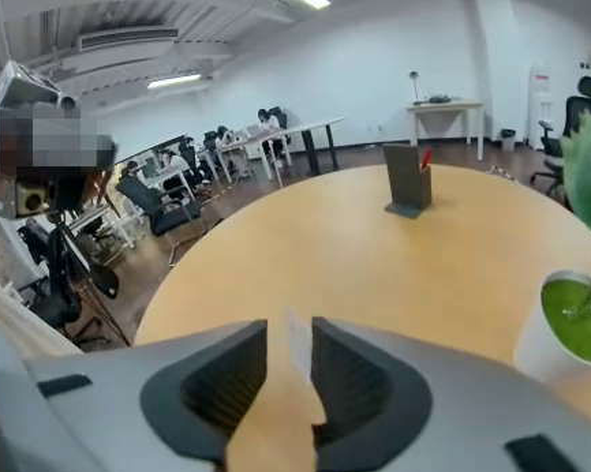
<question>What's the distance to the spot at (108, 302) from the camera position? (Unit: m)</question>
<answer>1.73 meters</answer>
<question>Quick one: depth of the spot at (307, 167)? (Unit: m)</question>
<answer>3.59 meters</answer>
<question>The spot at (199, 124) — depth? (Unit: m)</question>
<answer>5.13 meters</answer>
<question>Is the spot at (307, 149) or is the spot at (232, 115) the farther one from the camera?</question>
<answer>the spot at (232, 115)</answer>
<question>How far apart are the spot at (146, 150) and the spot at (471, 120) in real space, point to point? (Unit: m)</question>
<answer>6.88 meters</answer>
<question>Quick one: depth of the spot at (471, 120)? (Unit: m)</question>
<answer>2.41 meters</answer>
